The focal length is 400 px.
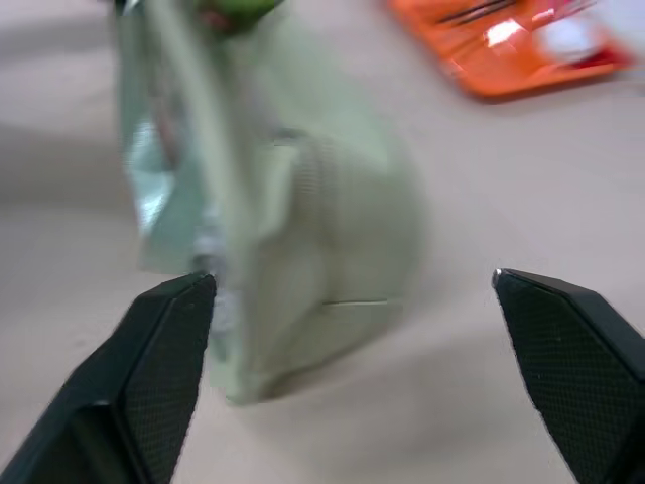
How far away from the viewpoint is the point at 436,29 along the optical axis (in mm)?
472

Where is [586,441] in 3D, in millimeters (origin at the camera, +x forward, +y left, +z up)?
(69, -47, -35)

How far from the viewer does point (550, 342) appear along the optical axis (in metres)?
0.079

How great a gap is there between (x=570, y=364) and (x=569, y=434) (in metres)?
0.013

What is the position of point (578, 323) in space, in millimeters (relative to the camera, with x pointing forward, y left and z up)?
(71, -47, -15)

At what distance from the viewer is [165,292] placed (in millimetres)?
79

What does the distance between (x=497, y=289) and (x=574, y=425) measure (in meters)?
0.036

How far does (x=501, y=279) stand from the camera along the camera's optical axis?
0.100m

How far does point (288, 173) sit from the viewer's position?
0.137 meters

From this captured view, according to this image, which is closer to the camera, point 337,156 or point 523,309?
point 523,309

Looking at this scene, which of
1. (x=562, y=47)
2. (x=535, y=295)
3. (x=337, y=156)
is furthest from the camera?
(x=562, y=47)

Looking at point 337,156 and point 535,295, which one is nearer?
point 535,295

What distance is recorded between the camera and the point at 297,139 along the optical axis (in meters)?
0.145

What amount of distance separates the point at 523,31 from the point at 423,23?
11.7 cm

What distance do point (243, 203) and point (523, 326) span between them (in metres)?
0.087

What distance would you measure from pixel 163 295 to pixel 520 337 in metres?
0.078

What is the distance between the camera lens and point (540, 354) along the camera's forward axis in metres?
0.082

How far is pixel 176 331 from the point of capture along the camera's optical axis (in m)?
0.075

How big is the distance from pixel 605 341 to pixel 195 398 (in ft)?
0.257

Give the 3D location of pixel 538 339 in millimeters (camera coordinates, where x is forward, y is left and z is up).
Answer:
(83, -47, -21)

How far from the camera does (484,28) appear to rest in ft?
1.547

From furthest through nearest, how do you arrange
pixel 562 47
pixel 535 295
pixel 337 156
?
pixel 562 47
pixel 337 156
pixel 535 295
